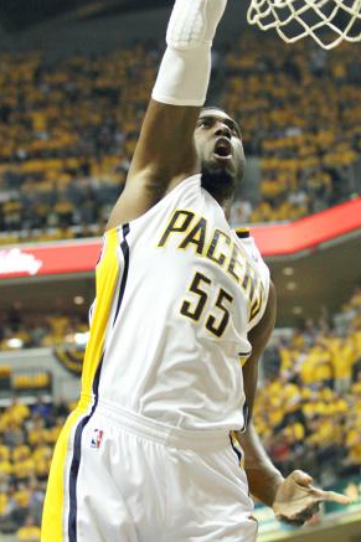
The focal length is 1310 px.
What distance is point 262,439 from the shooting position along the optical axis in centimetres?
1829

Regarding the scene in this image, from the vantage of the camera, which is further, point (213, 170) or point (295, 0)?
point (295, 0)

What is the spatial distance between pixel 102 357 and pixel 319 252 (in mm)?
20088

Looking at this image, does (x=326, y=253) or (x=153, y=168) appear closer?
(x=153, y=168)

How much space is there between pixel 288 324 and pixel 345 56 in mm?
5571

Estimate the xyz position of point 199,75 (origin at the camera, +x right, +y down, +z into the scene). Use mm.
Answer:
(49, -519, 3458)

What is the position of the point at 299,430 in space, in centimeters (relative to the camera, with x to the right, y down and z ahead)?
(168, 225, 1841)

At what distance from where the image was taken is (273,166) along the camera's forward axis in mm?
24016

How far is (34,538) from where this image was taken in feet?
61.5

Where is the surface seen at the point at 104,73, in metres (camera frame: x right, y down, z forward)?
(-1.69, -4.40, 29.22)

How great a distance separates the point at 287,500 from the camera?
12.0 ft

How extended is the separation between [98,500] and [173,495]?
0.19 metres

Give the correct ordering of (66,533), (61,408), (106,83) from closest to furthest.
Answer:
(66,533)
(61,408)
(106,83)

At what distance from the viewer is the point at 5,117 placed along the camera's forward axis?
28.6 m

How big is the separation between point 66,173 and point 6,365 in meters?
4.63

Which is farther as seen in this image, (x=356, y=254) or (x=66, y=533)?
(x=356, y=254)

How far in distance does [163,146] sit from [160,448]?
81 cm

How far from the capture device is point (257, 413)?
19.9 meters

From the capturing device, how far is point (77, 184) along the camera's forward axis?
24.7 m

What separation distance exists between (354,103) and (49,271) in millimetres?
6736

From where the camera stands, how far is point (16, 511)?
741 inches

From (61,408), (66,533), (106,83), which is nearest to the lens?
(66,533)

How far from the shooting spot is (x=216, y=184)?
147 inches
